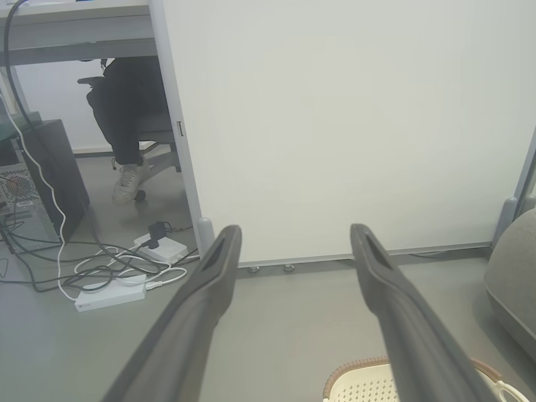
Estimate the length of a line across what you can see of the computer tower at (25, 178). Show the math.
True size ≈ 44.3 cm
Opposite edges: (11, 136), (49, 246)
Size in pixels = √((49 − 11)² + (246 − 136)²) = 116 px
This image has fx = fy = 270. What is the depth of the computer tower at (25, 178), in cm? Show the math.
Depth = focal length × true size / size in pixels = 270 × 44.3 / 116 = 103.1 cm
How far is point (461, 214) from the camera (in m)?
0.859
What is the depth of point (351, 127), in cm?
69.6
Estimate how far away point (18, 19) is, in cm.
56.3
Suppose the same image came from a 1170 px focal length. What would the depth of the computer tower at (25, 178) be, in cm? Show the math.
Depth = focal length × true size / size in pixels = 1170 × 44.3 / 116 = 446.8 cm
